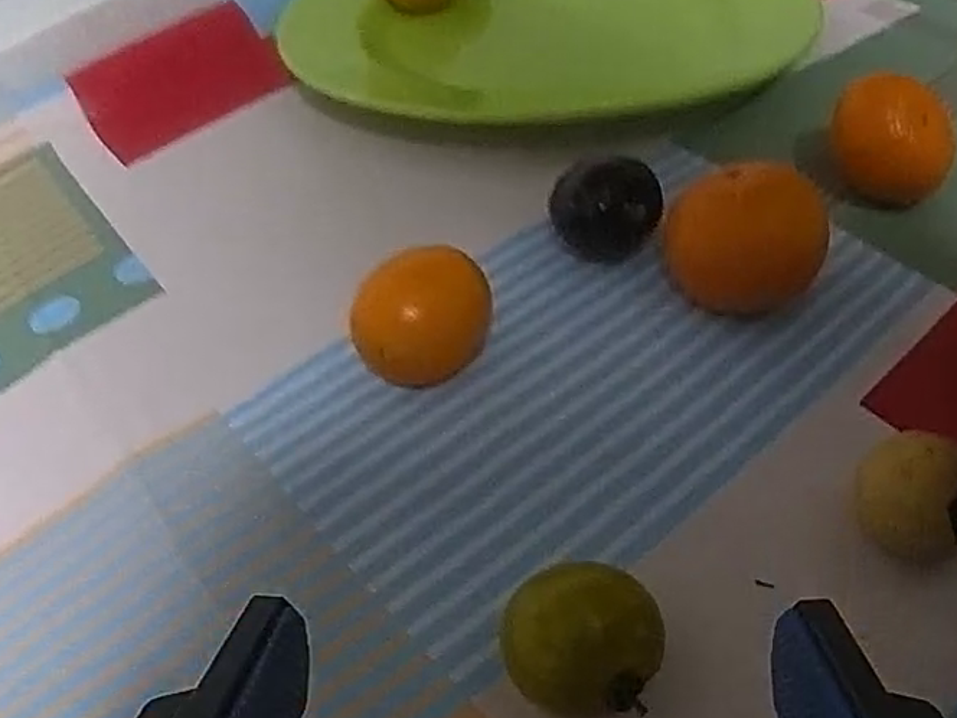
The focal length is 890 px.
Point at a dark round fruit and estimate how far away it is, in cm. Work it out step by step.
Position in the image: (601, 204)
Edge pixels: (606, 159), (606, 261)
Size in pixels = 261 − 159 = 102 px
Actual size ≈ 2.8 cm
Distance from the camera = focal length × actual size ÷ size in pixels = 890 × 2.8 ÷ 102 = 24.4 cm
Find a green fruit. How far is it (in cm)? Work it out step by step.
Position in the image: (585, 633)
Edge pixels: (500, 639), (665, 639)
Size in pixels = 665 − 500 = 165 px
Actual size ≈ 2.8 cm
Distance from the camera = focal length × actual size ÷ size in pixels = 890 × 2.8 ÷ 165 = 15.1 cm
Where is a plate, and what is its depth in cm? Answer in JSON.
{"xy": [593, 16], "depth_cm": 35.3}
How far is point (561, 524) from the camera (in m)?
0.18
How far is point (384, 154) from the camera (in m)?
0.29
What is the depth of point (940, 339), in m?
0.22
